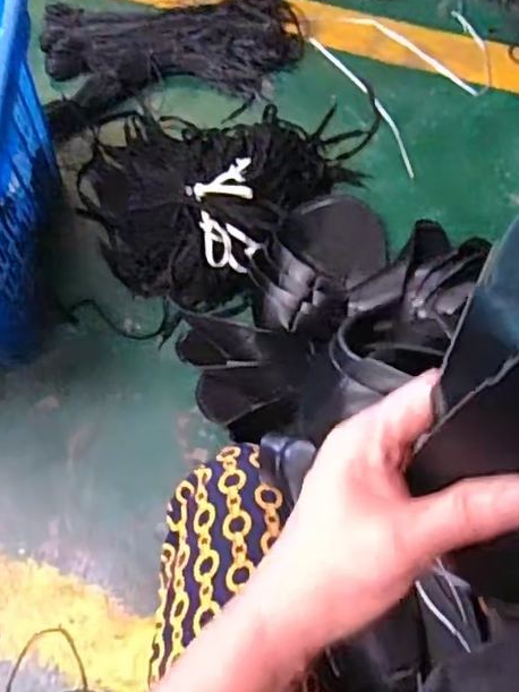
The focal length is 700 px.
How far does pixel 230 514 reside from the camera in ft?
1.712

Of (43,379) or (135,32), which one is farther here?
(135,32)

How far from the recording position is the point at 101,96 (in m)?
1.195

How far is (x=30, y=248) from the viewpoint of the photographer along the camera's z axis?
97.1cm

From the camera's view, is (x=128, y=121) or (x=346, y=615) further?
(x=128, y=121)

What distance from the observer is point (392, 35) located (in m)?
1.239

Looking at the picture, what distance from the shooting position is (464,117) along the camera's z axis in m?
1.186

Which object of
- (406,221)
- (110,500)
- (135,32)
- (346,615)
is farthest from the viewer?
(135,32)

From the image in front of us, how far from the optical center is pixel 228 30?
122.0cm

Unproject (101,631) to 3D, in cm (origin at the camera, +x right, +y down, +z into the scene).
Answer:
(-20.1, 36.0, 91.9)

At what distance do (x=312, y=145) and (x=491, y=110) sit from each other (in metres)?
0.330

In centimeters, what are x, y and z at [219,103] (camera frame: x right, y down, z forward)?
(-7.2, -43.2, 120.4)

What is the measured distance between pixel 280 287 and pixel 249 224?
0.334 ft

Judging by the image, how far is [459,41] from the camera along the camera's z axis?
124.2 cm

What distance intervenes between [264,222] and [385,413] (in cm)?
73.1

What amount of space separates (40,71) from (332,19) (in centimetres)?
55.1

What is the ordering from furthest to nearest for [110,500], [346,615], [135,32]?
[135,32], [110,500], [346,615]

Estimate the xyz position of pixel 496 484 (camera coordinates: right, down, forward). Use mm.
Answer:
(92, 53, 275)

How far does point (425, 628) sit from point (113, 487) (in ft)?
2.003

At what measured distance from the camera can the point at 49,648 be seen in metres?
0.911

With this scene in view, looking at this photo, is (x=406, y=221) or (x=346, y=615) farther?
(x=406, y=221)

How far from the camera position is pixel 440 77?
1.230m

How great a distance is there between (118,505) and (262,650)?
0.730 meters
